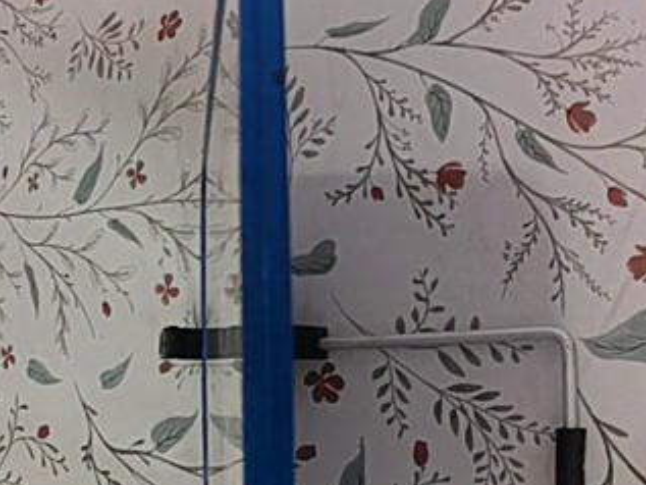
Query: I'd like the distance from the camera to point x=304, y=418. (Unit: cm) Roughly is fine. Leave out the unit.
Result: 27
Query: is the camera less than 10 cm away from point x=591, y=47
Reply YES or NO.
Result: NO
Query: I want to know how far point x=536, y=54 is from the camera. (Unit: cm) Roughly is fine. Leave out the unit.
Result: 24
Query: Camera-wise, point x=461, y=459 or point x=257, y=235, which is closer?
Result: point x=257, y=235
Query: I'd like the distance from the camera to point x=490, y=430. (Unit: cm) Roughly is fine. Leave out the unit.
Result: 23
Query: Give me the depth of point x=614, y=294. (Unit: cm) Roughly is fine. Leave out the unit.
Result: 22
